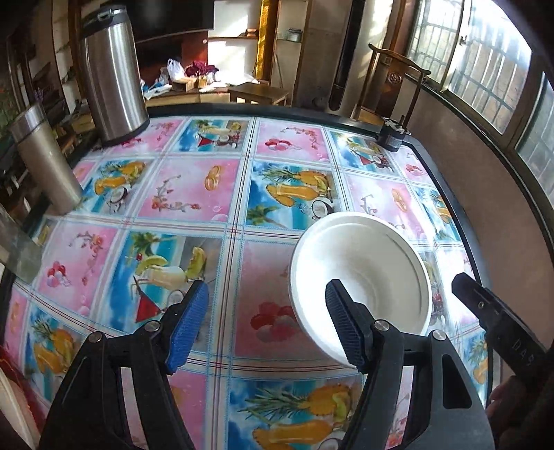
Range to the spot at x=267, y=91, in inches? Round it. Approximately 50 inches.
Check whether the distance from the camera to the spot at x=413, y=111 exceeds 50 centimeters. Yep.
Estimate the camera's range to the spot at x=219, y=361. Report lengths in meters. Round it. Approximately 0.16 meters.
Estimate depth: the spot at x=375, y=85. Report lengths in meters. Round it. Approximately 1.17 meters.
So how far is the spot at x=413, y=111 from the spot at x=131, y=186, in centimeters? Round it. Approximately 168 centimeters.
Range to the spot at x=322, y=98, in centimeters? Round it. Approximately 191 centimeters.
